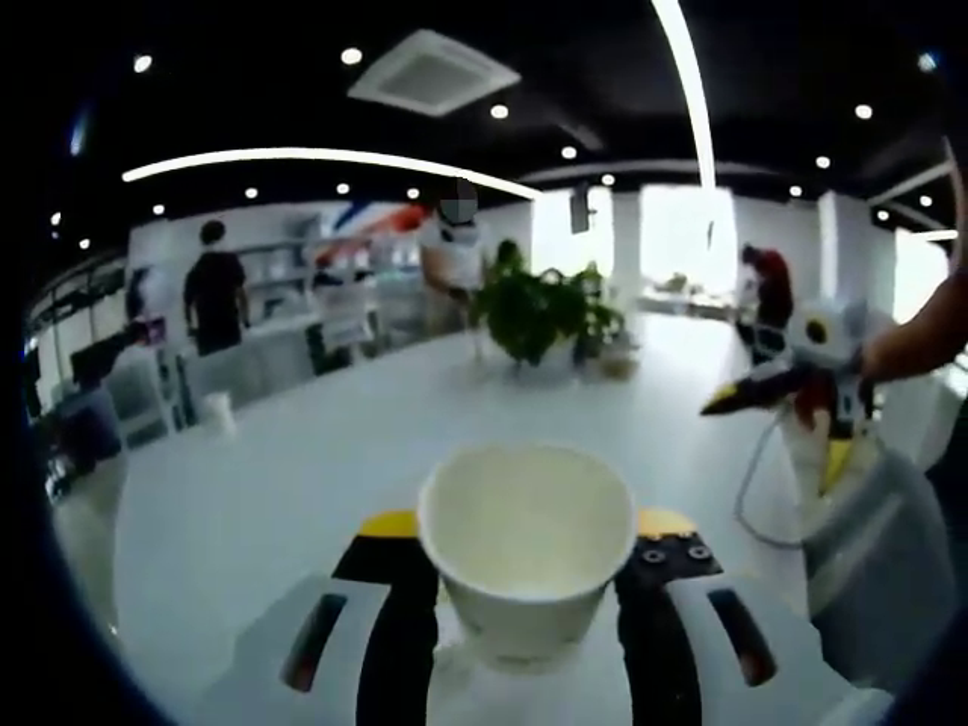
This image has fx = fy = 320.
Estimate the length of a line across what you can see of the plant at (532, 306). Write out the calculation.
Physical size ≈ 36.3 cm
Opposite edges: (480, 291), (616, 332)
Size in the image = √((616 − 480)² + (332 − 291)²) = 142 px
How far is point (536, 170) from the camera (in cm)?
452.8
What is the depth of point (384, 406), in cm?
70.2
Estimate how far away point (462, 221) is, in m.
1.504
